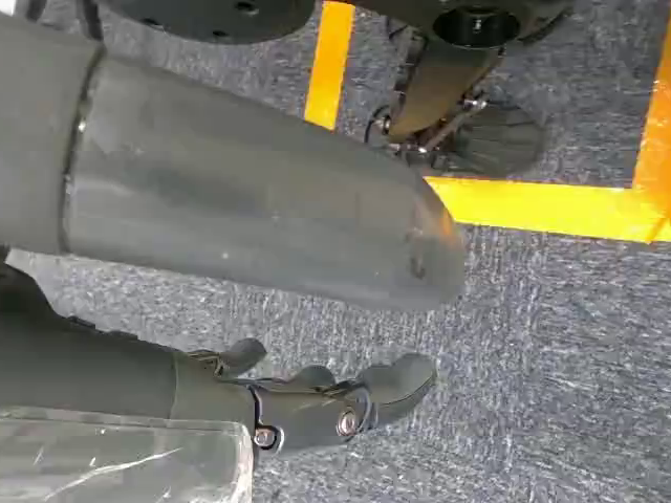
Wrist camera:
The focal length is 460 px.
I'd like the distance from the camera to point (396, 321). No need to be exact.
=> 65 centimeters.
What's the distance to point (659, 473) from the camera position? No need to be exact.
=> 52 centimeters.
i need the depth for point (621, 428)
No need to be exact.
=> 53 centimeters.
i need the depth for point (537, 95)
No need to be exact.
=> 59 centimeters.
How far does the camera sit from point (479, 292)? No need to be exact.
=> 61 centimeters.
